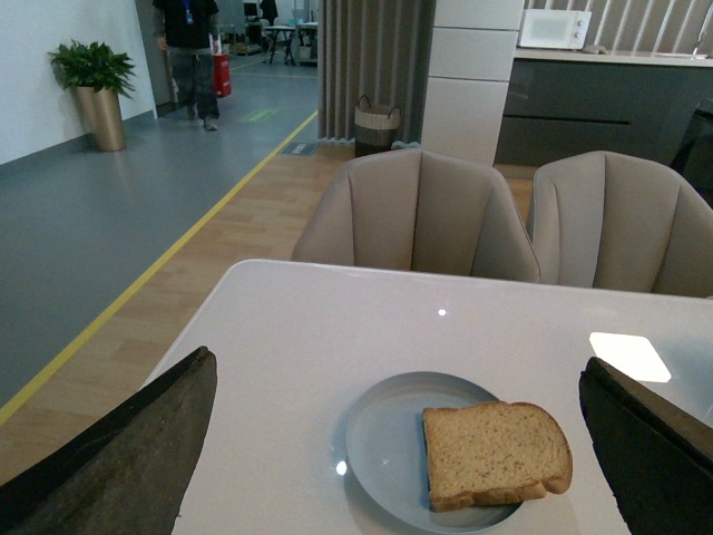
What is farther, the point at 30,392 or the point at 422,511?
the point at 30,392

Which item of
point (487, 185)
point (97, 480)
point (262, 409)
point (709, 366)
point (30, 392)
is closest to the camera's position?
point (97, 480)

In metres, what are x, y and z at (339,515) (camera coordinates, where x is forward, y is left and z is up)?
(0.418, 0.015, -0.229)

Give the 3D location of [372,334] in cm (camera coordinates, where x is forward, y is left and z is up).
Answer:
(66.9, -2.6, -9.2)

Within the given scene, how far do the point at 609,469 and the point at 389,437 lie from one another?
42.1cm

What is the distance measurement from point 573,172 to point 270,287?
2.166 feet

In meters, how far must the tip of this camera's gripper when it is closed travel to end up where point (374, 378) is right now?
0.495

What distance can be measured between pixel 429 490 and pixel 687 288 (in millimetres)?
834

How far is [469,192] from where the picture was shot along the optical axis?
2.827 ft

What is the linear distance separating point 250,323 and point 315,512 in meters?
0.327

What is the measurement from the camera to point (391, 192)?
883mm

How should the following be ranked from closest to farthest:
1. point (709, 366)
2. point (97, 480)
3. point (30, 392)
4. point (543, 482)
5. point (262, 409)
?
point (97, 480) < point (543, 482) < point (262, 409) < point (709, 366) < point (30, 392)

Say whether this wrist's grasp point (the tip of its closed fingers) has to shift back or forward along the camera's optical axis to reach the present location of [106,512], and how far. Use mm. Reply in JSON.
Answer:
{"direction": "back", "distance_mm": 38}

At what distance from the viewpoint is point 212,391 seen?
0.098 metres

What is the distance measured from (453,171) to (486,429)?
0.547 meters

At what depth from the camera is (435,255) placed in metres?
0.910

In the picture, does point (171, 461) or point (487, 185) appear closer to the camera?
point (171, 461)

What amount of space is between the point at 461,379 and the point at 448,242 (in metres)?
0.406

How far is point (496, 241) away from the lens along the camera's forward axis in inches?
33.84

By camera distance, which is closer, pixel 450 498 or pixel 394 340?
pixel 450 498

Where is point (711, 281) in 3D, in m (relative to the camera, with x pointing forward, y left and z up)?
(0.907, -0.734, -0.016)

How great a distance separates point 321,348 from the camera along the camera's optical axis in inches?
25.05

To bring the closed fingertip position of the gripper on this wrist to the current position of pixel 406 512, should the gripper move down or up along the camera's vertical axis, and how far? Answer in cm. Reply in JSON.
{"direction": "down", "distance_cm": 20.2}

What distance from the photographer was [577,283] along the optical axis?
0.952 metres

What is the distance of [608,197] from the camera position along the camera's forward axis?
92.5cm

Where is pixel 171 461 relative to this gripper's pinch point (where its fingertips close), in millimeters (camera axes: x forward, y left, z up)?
(-21, 43, -13)

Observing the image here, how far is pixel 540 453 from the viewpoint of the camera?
1.381 ft
